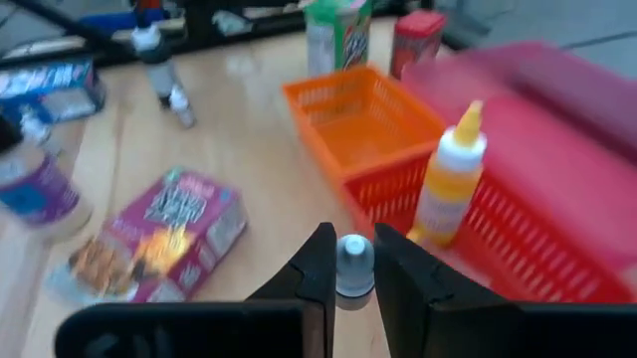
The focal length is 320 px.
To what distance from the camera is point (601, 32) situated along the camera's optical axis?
8.024ft

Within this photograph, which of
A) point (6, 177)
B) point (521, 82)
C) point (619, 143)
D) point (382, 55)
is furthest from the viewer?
point (382, 55)

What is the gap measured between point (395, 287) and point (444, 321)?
23 mm

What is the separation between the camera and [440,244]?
24.7 cm

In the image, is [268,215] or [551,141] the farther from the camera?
[551,141]

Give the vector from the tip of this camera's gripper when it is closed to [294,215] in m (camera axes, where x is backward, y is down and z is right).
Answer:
(-0.179, 0.012, -0.034)

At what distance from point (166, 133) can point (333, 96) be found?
20.6 centimetres

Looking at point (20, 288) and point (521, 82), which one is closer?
point (20, 288)

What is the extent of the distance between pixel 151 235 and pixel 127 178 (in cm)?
14.0

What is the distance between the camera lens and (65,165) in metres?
0.353

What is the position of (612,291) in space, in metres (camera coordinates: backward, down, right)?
(-0.173, 0.061, 0.159)

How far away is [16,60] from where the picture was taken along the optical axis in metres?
0.511

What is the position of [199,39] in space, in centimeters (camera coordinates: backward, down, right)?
(-54.3, -24.1, -20.5)

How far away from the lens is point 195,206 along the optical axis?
9.57 inches

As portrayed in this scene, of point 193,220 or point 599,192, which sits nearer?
point 193,220

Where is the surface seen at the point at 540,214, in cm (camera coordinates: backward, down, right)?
(-20.2, 2.1, 14.0)

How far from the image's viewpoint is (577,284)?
0.190 metres

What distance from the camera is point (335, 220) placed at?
0.928 ft

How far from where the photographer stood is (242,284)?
0.243 m

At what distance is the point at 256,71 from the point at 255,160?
211mm

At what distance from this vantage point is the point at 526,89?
0.394 meters

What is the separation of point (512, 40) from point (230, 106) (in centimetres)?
271.1

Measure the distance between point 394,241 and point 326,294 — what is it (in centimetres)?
3.3

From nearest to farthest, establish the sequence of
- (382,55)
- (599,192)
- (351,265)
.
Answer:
(351,265) < (599,192) < (382,55)

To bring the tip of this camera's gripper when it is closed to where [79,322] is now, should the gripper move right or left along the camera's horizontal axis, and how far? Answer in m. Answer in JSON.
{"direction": "left", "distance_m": 0.037}

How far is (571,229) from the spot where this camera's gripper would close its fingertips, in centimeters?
16.5

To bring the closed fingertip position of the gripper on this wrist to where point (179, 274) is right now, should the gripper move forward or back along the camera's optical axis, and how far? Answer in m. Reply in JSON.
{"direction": "forward", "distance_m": 0.107}
